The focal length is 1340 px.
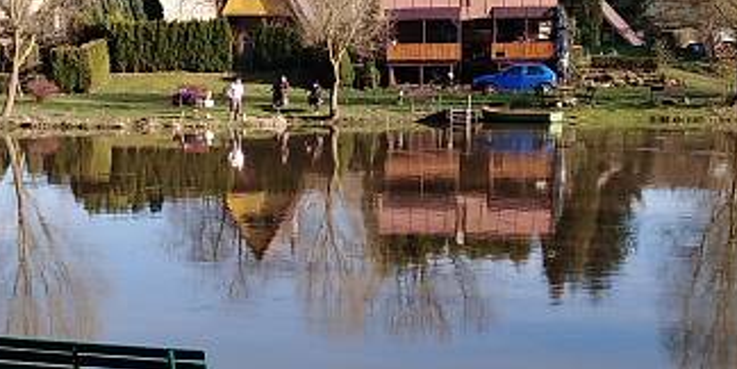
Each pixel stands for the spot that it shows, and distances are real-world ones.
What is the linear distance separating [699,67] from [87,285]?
50911 millimetres

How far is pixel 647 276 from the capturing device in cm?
1851

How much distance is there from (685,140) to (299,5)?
2463 cm

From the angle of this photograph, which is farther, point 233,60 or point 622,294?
point 233,60

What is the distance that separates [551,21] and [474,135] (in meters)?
18.7

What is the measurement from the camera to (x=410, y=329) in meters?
14.8

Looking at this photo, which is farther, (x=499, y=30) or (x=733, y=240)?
(x=499, y=30)

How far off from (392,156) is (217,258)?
17.9 meters

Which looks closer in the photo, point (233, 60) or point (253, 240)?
point (253, 240)

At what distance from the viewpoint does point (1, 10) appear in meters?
68.1

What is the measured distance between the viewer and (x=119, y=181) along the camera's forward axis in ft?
99.8

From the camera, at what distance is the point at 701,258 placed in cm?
2000

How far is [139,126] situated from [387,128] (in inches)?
336

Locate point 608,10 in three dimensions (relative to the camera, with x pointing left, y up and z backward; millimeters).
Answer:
(-12589, 9206, -73036)

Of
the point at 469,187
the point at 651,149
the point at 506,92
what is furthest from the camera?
the point at 506,92

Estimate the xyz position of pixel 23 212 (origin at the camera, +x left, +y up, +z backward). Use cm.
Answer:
(638, -52, -2432)

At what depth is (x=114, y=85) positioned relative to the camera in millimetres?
59095

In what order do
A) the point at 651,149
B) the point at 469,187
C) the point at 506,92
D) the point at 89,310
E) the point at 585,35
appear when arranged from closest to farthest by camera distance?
the point at 89,310 < the point at 469,187 < the point at 651,149 < the point at 506,92 < the point at 585,35

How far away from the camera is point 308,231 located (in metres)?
22.4

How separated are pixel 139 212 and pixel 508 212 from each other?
22.4 feet

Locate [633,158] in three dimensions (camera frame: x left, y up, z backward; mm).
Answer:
(-7012, 689, -36815)

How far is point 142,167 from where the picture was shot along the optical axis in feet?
111

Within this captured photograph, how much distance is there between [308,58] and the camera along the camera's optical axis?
62811 millimetres
